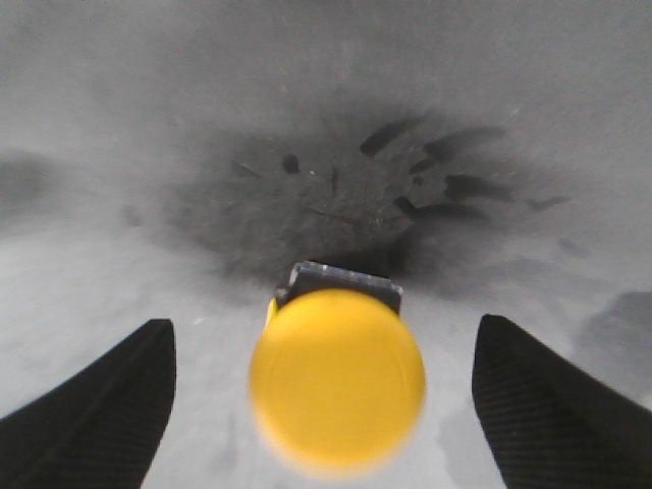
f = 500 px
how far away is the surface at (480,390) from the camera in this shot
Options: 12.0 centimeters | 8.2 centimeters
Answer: 12.0 centimeters
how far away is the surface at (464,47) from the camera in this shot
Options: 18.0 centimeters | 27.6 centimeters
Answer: 18.0 centimeters
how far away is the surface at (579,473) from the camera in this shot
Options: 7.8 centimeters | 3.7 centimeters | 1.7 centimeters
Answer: 7.8 centimeters
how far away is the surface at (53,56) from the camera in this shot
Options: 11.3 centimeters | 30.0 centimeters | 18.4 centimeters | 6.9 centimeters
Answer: 18.4 centimeters
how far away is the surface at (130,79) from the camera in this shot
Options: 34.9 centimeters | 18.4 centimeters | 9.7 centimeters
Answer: 18.4 centimeters
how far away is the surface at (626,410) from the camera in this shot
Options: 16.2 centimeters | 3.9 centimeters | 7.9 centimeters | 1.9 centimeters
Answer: 7.9 centimeters
